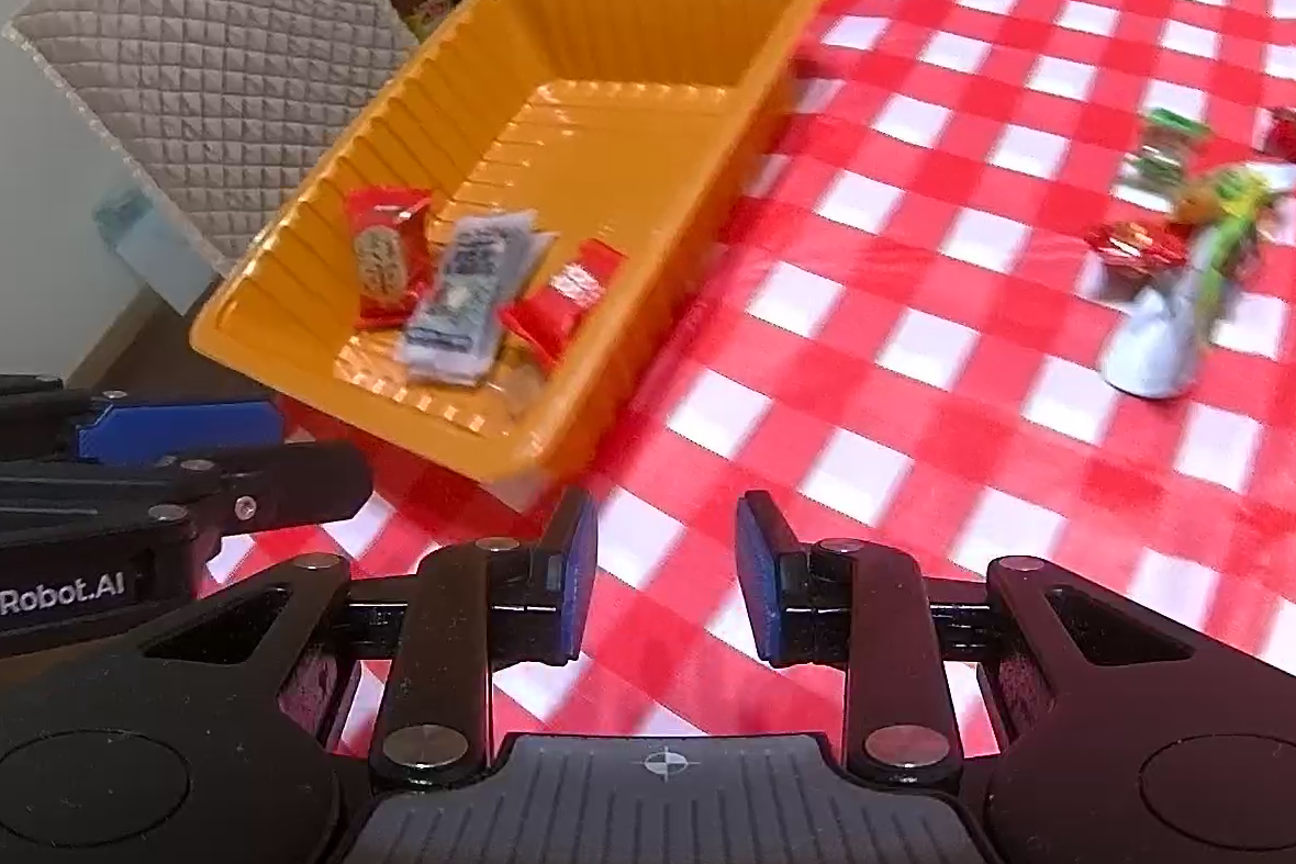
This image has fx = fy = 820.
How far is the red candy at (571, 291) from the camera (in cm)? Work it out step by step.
Actual size ≈ 5.3 cm
Endpoints: (525, 340), (613, 249)
Apparent size = sqrt((613 - 525)^2 + (340 - 249)^2) = 127 px
Depth = focal length * actual size / apparent size = 820 * 5.3 / 127 = 34.2 cm
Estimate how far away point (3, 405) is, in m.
0.149
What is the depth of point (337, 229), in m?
0.381
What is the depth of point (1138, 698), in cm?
5.7
